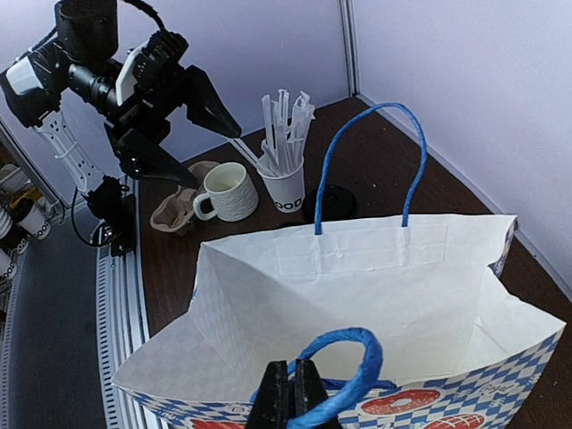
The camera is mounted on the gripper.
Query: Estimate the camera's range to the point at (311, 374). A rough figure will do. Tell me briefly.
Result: It's about 8 cm away.
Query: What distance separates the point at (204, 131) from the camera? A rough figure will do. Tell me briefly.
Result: I'd estimate 84 cm.
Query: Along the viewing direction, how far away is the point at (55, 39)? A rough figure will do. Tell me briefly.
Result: It's roughly 24 cm from the lens.
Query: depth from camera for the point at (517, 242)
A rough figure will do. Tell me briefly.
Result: The point at (517, 242) sits about 47 cm away.
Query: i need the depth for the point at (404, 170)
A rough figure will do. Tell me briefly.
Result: It's roughly 64 cm from the lens.
